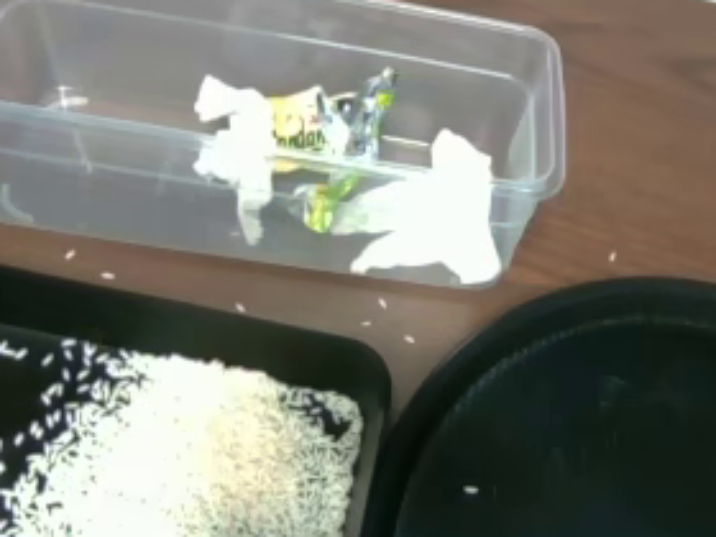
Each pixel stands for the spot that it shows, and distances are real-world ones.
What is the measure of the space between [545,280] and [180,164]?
219 millimetres

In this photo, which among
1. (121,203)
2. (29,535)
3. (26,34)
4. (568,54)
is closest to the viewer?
(29,535)

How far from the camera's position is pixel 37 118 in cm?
40.3

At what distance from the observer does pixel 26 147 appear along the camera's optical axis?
424 millimetres

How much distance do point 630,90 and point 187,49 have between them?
31.6cm

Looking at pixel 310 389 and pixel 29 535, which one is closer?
pixel 29 535

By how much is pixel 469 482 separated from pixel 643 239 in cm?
21.2

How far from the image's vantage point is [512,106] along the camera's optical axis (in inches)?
19.84

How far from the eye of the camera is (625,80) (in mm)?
610

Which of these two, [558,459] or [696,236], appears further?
[696,236]

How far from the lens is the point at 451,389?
0.427 m

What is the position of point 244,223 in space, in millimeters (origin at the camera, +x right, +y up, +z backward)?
(-59, 23, -451)

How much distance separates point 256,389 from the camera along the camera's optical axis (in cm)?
42.2

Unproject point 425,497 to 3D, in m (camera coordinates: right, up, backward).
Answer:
(0.033, -0.110, -0.394)

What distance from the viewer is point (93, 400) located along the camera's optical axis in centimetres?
41.5

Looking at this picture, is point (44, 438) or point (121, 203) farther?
point (121, 203)

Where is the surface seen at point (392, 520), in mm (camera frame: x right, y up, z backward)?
(17, -117, -382)

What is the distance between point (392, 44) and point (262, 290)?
16.2 centimetres

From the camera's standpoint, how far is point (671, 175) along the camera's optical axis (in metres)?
0.554

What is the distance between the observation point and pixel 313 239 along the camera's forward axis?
1.502ft

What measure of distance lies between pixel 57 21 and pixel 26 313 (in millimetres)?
181

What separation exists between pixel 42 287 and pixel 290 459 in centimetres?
14.8

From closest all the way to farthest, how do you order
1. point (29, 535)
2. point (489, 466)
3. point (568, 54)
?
point (29, 535)
point (489, 466)
point (568, 54)
